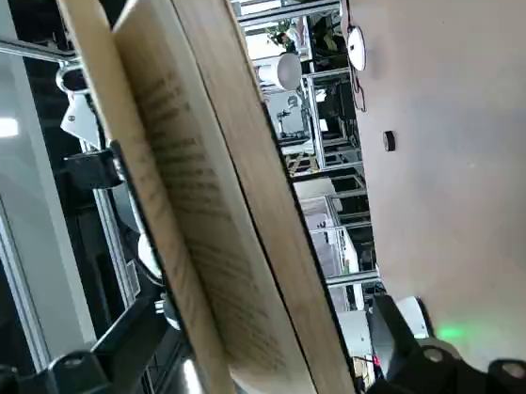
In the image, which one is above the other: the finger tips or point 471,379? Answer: The finger tips.
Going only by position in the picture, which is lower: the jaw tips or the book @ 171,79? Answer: The jaw tips.
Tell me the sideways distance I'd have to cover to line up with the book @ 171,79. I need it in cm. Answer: 3.0 cm to the left.
